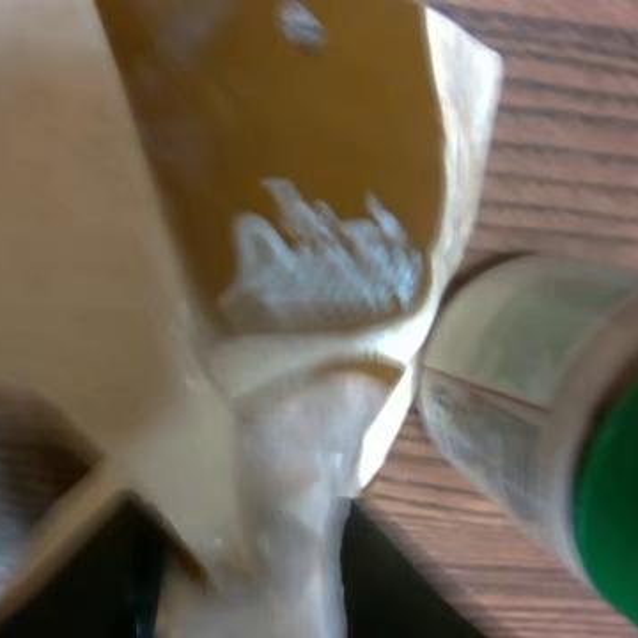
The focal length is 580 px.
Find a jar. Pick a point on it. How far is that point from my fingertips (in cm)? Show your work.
Where the fingertips would meet: pixel (241, 523), depth ≈ 9.5 cm
Jar: pixel (615, 383), depth ≈ 10.1 cm
Forward = object depth - fingertip depth = 10.1 - 9.5 = 0.6 cm
Right of the fingertips ≈ 6.6 cm
Down from the fingertips ≈ -2.2 cm
Distance = √(forward² + right² + down²) = √(0.6² + 6.6² + (-2.2)²) = 7.0 cm
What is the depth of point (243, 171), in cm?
12.8
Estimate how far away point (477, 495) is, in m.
0.179
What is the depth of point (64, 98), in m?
0.120
